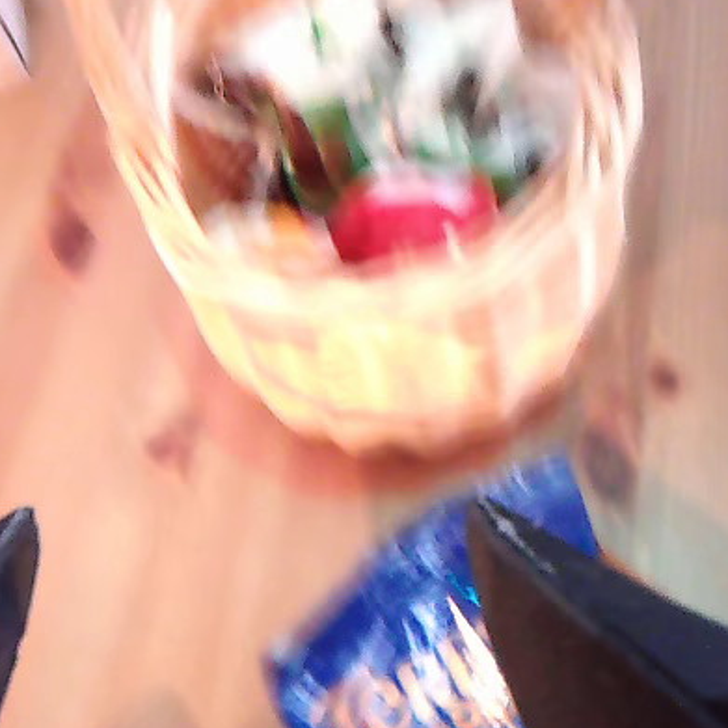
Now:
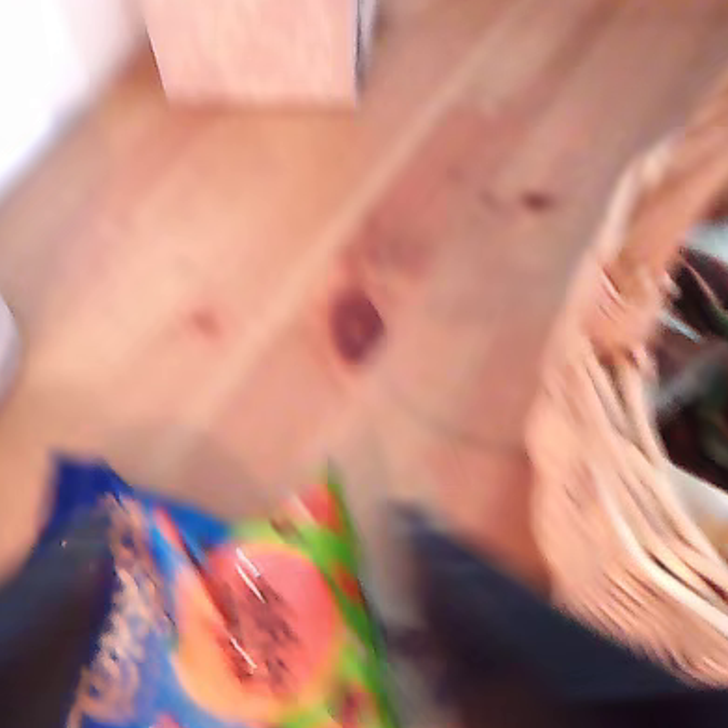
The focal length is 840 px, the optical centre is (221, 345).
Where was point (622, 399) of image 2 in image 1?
[157, 180]
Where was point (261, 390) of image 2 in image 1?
[13, 322]
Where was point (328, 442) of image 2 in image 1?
[72, 337]
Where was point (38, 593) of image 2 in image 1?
on the gripper
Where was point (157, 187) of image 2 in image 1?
out of view
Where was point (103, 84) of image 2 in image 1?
out of view
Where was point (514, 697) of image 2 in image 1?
on the gripper
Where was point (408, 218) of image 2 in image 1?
[92, 149]
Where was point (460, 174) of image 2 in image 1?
hidden
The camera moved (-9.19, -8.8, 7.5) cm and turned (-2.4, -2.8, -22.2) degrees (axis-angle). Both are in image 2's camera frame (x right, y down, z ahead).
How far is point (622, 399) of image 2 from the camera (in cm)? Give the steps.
Same point in image 1: (157, 180)
Lens distortion: small
Corrected for the turn = (157, 180) rotated by (2.4, 2.8, 22.2) degrees = (271, 140)
Disparity in x = 271 - 622 = -351 px
Pixels from centre = 271 - 221 = 50 px
Depth = (focal length · move right - pixels from centre · move ahead) / disparity = (840 · (-9.19) - 50 · 7.5) / (-351) = (-7719.6 - 375) / (-351) = -8094.6 / (-351) = 23.1 cm
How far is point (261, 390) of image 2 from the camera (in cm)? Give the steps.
Same point in image 1: (13, 322)
Lens distortion: small
Corrected for the turn = (13, 322) rotated by (2.4, 2.8, 22.2) degrees = (85, 219)
Disparity in x = 85 - 261 = -176 px
Pixels from centre = 85 - 221 = -136 px
Depth = (focal length · move right - pixels from centre · move ahead) / disparity = (840 · (-9.19) - (-136) · 7.5) / (-176) = (-7719.6 - (-1020)) / (-176) = -6699.6 / (-176) = 38.1 cm
